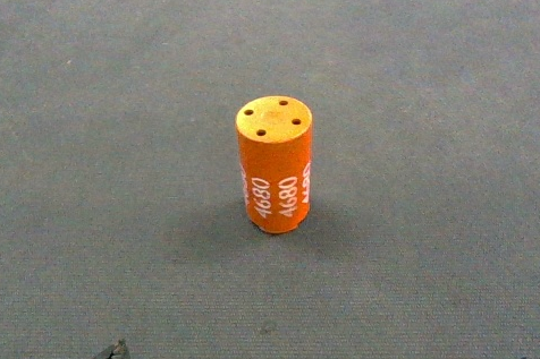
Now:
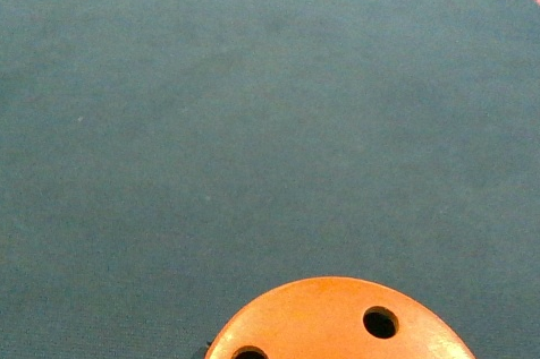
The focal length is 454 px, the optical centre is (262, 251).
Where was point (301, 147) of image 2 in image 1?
[275, 67]
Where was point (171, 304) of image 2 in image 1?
[167, 207]
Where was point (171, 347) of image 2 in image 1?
[170, 240]
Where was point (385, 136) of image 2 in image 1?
[354, 49]
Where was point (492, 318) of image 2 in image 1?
[445, 195]
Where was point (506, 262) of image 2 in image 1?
[461, 148]
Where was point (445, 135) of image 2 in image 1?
[412, 42]
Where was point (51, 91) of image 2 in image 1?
[38, 38]
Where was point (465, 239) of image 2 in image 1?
[425, 133]
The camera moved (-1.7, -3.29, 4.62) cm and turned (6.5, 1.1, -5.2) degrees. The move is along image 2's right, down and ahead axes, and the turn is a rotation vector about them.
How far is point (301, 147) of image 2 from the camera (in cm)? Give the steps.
In image 1: (275, 67)
Lens distortion: small
With the camera's turn undone = (275, 67) rotated by (-6.5, -1.1, 5.2) degrees = (280, 126)
Parallax in x = 280 - 301 = -21 px
Pixels from centre = 280 - 262 = 18 px
Depth = (focal length · move right - pixels from centre · move ahead) / parallax = (454 · (-1.7) - 18 · 4.62) / (-21) = (-771.8 - 83.16) / (-21) = -854.96 / (-21) = 40.7 cm
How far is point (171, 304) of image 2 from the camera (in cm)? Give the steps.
In image 1: (167, 207)
Lens distortion: small
With the camera's turn undone = (167, 207) rotated by (-6.5, -1.1, 5.2) degrees = (160, 250)
Parallax in y = 250 - 304 = -54 px
Pixels from centre = 250 - 251 = -1 px
Depth = (focal length · move down - pixels from centre · move ahead) / parallax = (454 · (-3.29) - (-1) · 4.62) / (-54) = (-1493.66 - (-4.62)) / (-54) = -1489.04 / (-54) = 27.6 cm
